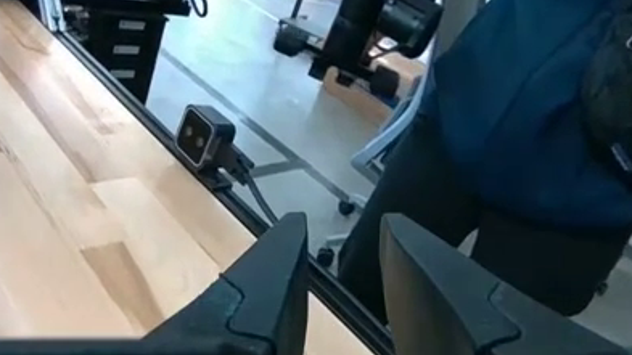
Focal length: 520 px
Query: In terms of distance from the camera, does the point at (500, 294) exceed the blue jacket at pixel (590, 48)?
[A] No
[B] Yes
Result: [A]
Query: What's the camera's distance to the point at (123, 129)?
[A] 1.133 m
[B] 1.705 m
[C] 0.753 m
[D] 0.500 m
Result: [D]
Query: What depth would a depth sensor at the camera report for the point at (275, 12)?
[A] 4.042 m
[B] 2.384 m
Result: [A]
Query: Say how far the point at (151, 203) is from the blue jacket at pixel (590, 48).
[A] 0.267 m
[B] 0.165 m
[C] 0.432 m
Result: [C]
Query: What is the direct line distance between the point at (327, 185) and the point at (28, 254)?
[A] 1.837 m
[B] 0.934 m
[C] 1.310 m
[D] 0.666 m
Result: [A]
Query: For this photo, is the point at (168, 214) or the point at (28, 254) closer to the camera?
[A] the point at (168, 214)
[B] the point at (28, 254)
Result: [B]
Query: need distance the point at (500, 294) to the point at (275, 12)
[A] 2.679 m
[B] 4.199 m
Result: [B]
